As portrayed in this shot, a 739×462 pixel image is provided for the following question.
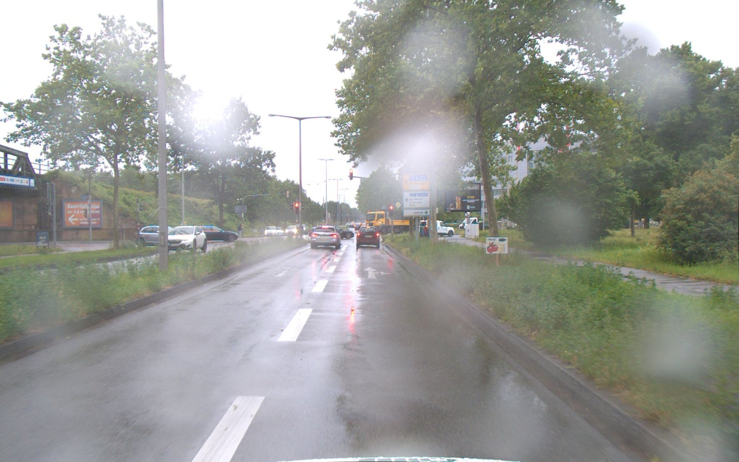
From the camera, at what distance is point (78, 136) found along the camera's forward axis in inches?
1252

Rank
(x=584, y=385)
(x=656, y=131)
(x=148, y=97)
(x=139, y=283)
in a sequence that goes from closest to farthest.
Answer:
(x=584, y=385) → (x=139, y=283) → (x=148, y=97) → (x=656, y=131)

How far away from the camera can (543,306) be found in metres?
7.93

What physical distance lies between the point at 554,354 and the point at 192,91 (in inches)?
1302

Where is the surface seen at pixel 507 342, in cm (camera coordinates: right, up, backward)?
(181, -151, -852)

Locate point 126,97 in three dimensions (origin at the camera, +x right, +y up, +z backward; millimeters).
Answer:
(-13019, 6455, -32445)

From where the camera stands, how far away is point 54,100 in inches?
1222

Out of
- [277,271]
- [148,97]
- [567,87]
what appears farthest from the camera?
[148,97]

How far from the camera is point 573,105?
60.1 feet

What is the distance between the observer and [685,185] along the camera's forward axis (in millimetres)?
22490

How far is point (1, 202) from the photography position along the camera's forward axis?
202ft

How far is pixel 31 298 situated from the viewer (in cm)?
818

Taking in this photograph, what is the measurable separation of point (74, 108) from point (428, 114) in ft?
62.7

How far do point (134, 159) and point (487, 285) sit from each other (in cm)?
3394

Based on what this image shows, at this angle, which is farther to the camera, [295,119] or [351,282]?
[295,119]

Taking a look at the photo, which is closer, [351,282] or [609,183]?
[609,183]

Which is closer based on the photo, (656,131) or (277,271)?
(277,271)

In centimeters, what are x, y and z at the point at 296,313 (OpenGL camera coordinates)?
(-138, -144, -1086)

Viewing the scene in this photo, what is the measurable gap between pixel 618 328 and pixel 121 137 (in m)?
33.5

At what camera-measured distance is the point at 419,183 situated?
44664 millimetres

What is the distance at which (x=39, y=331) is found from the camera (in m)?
7.89

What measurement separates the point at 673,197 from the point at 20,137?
108 ft

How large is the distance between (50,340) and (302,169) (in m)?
45.5
